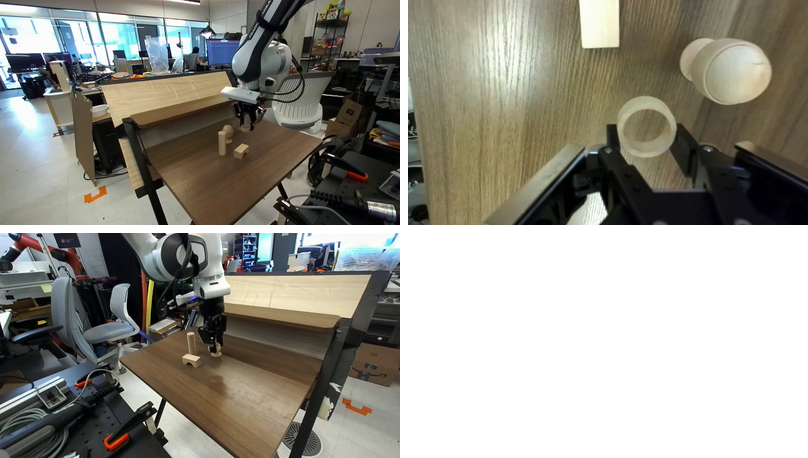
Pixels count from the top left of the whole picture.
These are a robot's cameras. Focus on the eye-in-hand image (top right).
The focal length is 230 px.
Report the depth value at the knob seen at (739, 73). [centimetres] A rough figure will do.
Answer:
15
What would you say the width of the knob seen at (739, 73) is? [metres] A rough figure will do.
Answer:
0.05
